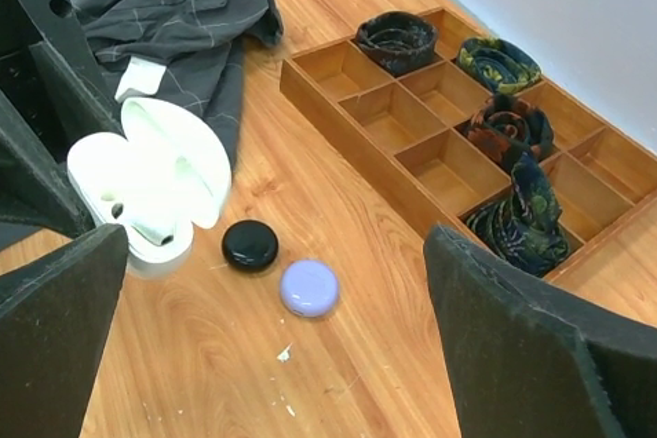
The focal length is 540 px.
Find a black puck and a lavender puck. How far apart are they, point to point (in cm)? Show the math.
Black puck: pixel (251, 244), depth ≈ 45.8 cm
Lavender puck: pixel (309, 288), depth ≈ 43.7 cm
Offset across the image ≈ 5.9 cm
Depth offset = 45.8 − 43.7 = 2.1 cm
Distance = √(offset across the image² + depth offset²) = √(5.9² + 2.1²) = 6.3 cm
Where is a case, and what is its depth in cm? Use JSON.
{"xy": [143, 204], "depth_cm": 15.8}
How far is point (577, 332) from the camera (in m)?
0.076
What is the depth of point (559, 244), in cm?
44.0
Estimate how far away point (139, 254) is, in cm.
15.2
